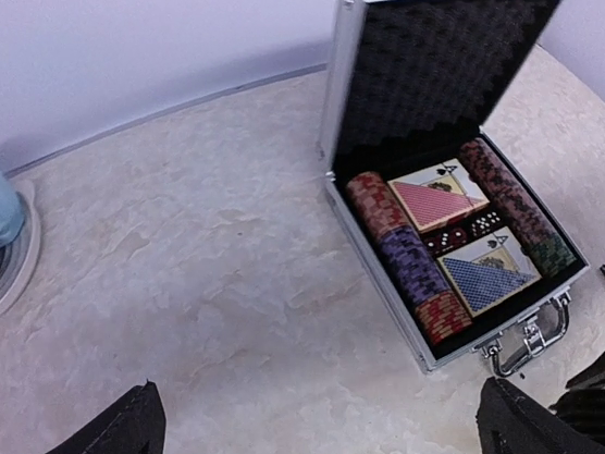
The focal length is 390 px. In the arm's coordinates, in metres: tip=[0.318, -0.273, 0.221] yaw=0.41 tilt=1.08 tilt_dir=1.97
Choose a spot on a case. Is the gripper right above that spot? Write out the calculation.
Case: pixel (433, 43)
Spot straight below the gripper: (315, 443)
Error right in the picture ≈ 0.097 m
Error up in the picture ≈ 0.259 m
Picture right, in the arm's axes = (cos(yaw), sin(yaw)) = (cos(0.41), sin(0.41)) = (0.917, 0.399)
Picture up, in the arm's axes = (-sin(yaw), cos(yaw)) = (-0.399, 0.917)
Move = error right · picture right + error up · picture up = 0.097 · (0.917, 0.399) + 0.259 · (-0.399, 0.917) = (-0.014, 0.276) m
Goal = tip + move = (0.318, -0.273) + (-0.014, 0.276) = (0.304, 0.003) m
Distance to move = √((-0.014)² + 0.276²) = 0.276 m
Lined up (within 0.02 m)? 0.276 ≥ 0.02, so no
